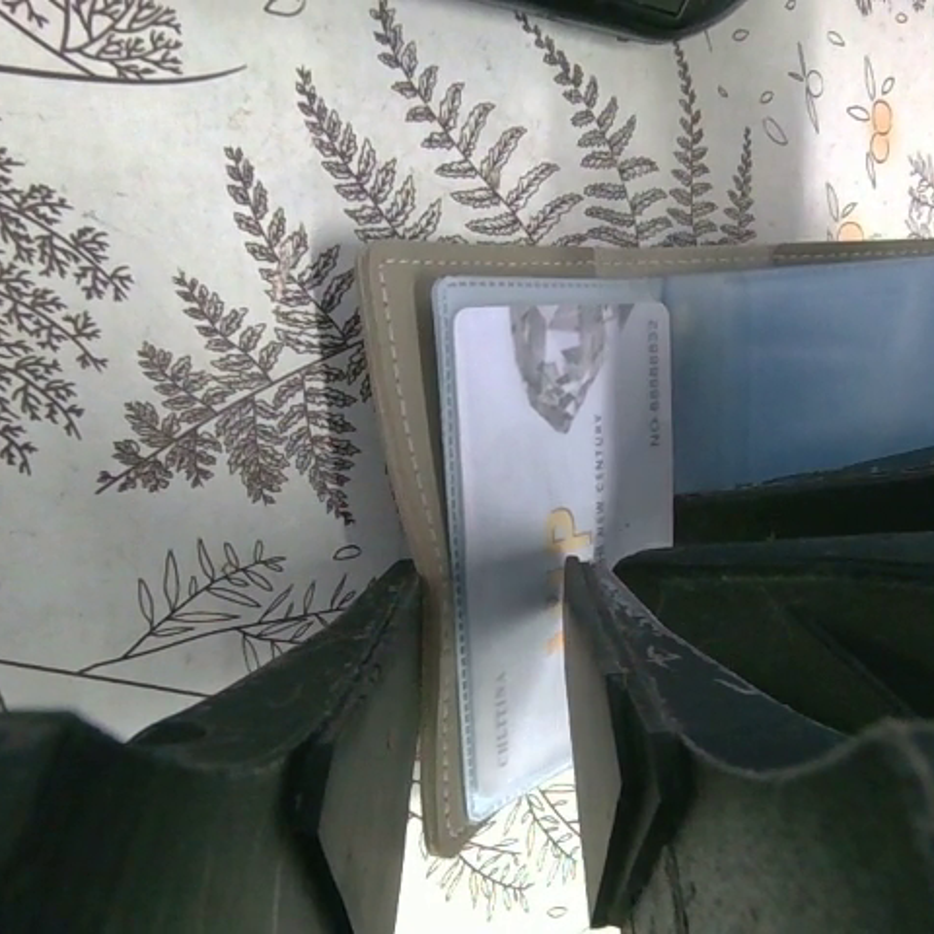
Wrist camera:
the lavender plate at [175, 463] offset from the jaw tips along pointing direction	Can't see any lavender plate.
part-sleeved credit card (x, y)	[551, 479]
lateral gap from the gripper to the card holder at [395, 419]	Left by 0.6 inches.
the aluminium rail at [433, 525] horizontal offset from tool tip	Not in frame.
